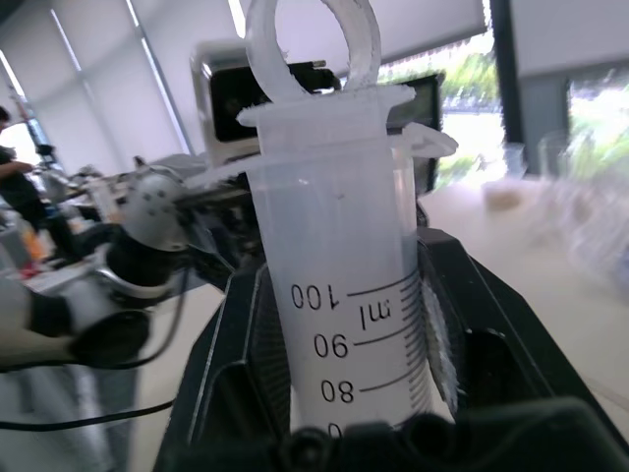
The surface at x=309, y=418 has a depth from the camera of 8 cm.
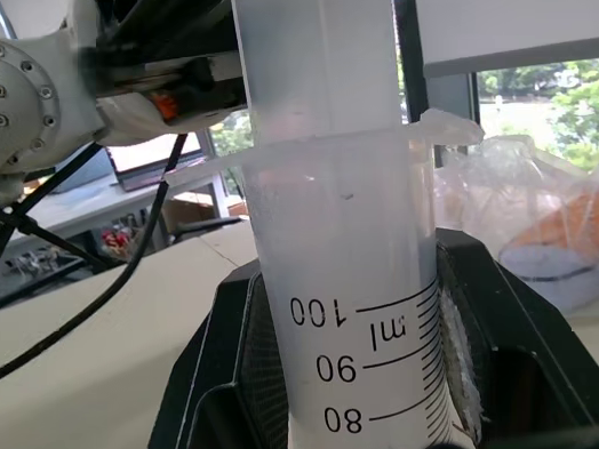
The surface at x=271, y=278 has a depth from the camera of 8 cm.
